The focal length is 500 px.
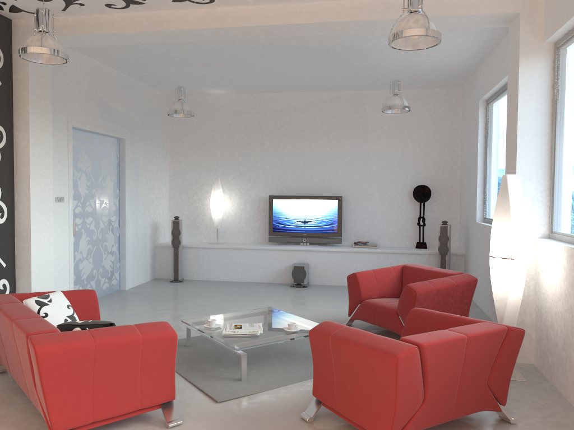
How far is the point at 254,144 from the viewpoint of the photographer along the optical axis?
949 cm

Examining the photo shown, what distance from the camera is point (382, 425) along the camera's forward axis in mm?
2938

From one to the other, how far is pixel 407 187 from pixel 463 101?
5.83 ft

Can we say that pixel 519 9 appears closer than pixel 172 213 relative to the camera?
Yes

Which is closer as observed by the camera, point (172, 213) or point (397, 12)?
point (397, 12)

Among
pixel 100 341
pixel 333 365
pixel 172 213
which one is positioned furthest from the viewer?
pixel 172 213

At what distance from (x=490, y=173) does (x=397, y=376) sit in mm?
5118

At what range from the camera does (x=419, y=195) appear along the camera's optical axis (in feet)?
28.9

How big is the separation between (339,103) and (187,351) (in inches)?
228

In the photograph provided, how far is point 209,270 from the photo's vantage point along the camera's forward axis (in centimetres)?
911

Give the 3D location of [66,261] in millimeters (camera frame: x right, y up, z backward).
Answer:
(-2909, -619, -6573)

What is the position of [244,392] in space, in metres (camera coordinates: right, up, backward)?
(-0.34, -1.41, -3.96)

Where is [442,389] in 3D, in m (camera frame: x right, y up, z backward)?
(0.95, -1.07, -3.03)

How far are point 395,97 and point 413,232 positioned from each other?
3.29 m

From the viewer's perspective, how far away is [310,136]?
9.31 m

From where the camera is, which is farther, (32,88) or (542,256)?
(32,88)

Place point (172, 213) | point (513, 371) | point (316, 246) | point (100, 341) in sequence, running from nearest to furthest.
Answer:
point (100, 341)
point (513, 371)
point (316, 246)
point (172, 213)

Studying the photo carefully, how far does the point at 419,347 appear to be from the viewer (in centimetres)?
287

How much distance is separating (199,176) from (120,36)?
4455 mm

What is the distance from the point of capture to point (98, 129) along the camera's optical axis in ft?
23.8

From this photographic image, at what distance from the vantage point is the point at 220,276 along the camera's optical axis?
9082 millimetres

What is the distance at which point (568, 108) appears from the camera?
430 centimetres

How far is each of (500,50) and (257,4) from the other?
3166 millimetres
